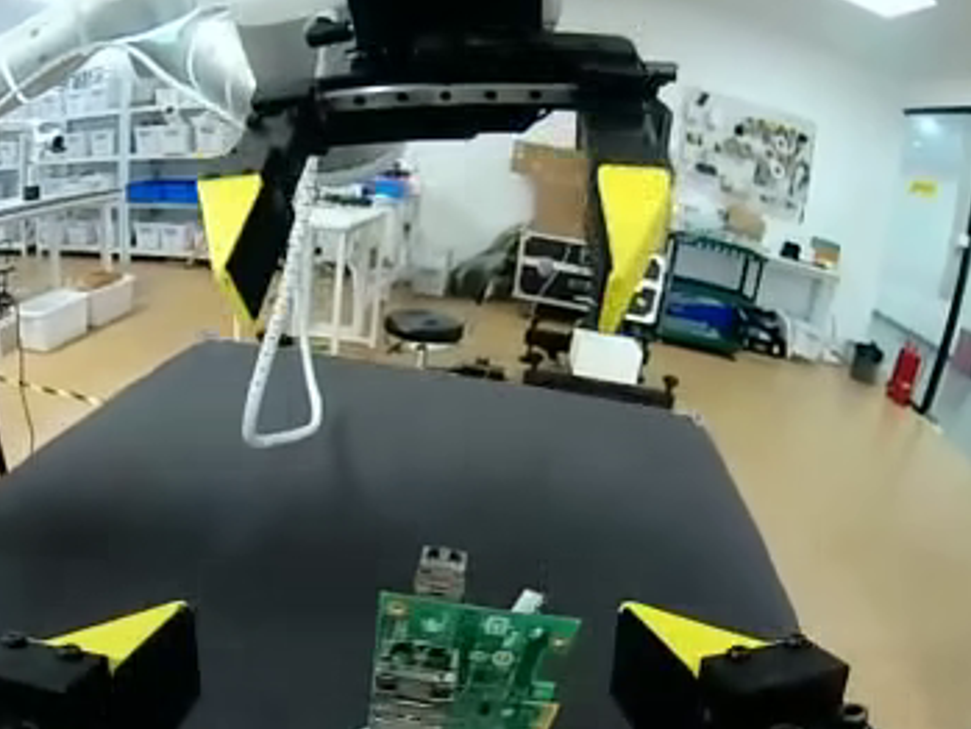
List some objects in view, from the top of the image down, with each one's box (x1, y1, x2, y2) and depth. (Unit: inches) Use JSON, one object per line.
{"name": "cardboard box", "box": [512, 142, 590, 239], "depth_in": 143.0}
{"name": "white plastic bin", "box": [86, 273, 136, 328], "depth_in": 118.1}
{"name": "white plastic bin", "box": [19, 289, 89, 353], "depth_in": 100.9}
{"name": "black round stool", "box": [384, 309, 465, 367], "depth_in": 88.0}
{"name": "black trash can", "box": [851, 342, 885, 384], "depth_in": 140.0}
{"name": "red fire extinguisher", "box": [888, 345, 924, 406], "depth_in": 126.1}

